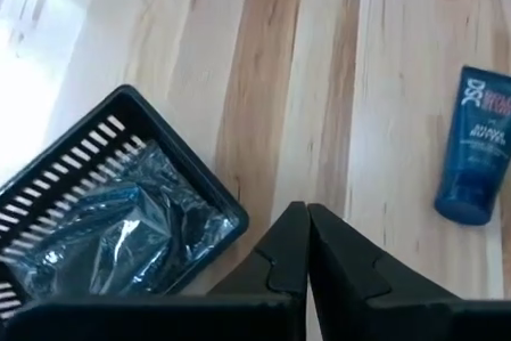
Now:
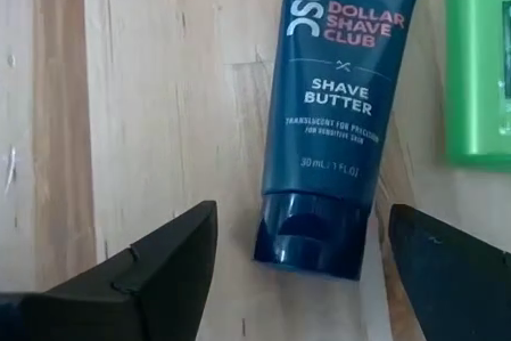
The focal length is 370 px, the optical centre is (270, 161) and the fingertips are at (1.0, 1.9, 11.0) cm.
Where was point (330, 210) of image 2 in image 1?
[479, 180]
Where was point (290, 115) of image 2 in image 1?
[462, 139]
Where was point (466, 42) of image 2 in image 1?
out of view
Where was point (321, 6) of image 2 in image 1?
[481, 92]
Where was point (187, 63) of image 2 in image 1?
[403, 111]
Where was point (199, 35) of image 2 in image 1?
[411, 99]
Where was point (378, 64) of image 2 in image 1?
out of view
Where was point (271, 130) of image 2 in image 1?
[450, 144]
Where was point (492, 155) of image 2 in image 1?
out of view
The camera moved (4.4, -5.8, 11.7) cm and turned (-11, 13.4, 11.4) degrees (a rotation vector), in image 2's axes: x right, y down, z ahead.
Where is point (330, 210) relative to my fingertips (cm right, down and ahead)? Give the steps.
In image 1: (479, 180)
Lens distortion: small
Corrected for the turn = (479, 180) rotated by (11, -13.4, -11.4) degrees = (372, 80)
Disparity in y = 80 - 210 = -130 px
Pixels from centre = 80 - 161 = -81 px
Depth = (focal length * move down - pixels from centre * move ahead) / disparity = (370 * (-5.8) - (-81) * 11.7) / (-130) = (-2146 - (-947.7)) / (-130) = -1198.3 / (-130) = 9.2 cm
Right of the camera = (x - centre x) * depth / focal length = (330 - 270) * 9.2 / 370 = 1.5 cm
Down from the camera = (y - centre y) * depth / focal length = (210 - 161) * 9.2 / 370 = 1.2 cm
Offset = (right, down, depth) - fingertips = (1.5, 1.2, 9.2) - (1.0, 1.9, 11.0) = (0.5, -0.7, -1.8) cm
Between the fingers? maybe
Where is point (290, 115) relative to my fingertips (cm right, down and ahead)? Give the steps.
In image 1: (462, 139)
Lens distortion: small
Corrected for the turn = (462, 139) rotated by (11, -13.4, -11.4) degrees = (353, 43)
Disparity in y = 43 - 115 = -72 px
Pixels from centre = 43 - 161 = -118 px
Depth = (focal length * move down - pixels from centre * move ahead) / disparity = (370 * (-5.8) - (-118) * 11.7) / (-72) = (-2146 - (-1380.6)) / (-72) = -765.4 / (-72) = 10.6 cm
Right of the camera = (x - centre x) * depth / focal length = (290 - 270) * 10.6 / 370 = 0.6 cm
Down from the camera = (y - centre y) * depth / focal length = (115 - 161) * 10.6 / 370 = -1.3 cm
Offset = (right, down, depth) - fingertips = (0.6, -1.3, 10.6) - (1.0, 1.9, 11.0) = (-0.4, -3.2, -0.4) cm
Between the fingers? no
